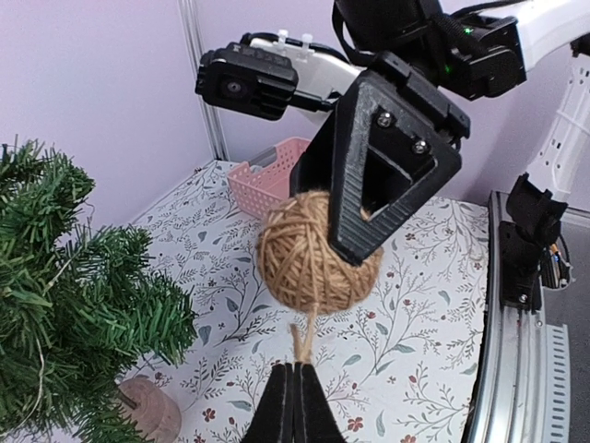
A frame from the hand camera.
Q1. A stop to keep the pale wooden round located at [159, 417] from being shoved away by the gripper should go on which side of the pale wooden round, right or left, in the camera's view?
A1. Left

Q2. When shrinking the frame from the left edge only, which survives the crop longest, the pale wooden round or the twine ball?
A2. The twine ball

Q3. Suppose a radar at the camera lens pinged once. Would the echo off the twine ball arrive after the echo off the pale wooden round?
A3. No

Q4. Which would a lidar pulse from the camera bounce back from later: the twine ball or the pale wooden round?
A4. The pale wooden round

